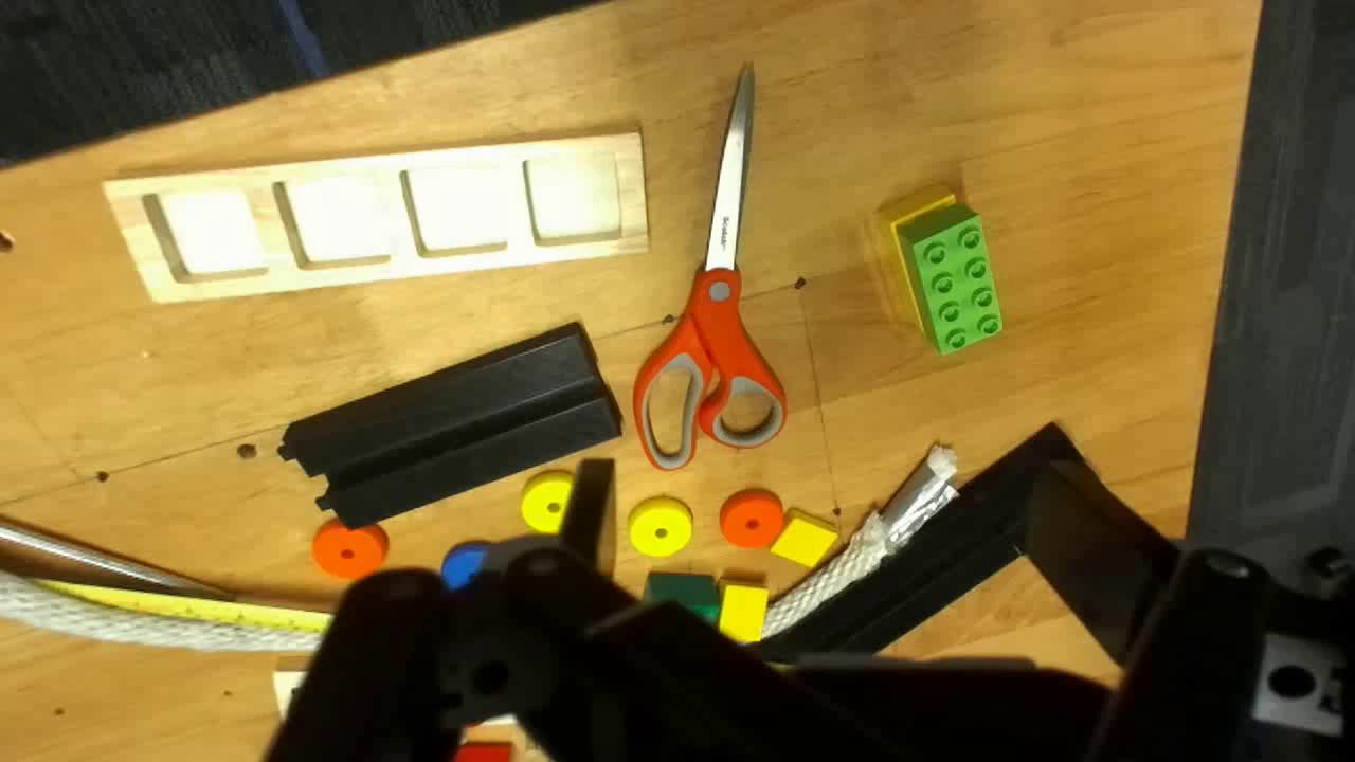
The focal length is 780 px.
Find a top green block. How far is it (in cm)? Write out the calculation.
Position in the image: (943, 241)
Endpoints: (934, 211), (971, 343)
Span in pixels = √((971 - 934)² + (343 - 211)²) = 137 px
Actual span ≈ 6.6 cm
Depth = focal length · actual span / span in pixels = 780 · 6.6 / 137 = 37.6 cm
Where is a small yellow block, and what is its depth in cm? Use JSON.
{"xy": [807, 538], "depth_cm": 46.0}
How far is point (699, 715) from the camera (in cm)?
8.0
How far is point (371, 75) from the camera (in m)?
0.313
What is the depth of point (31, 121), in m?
1.080
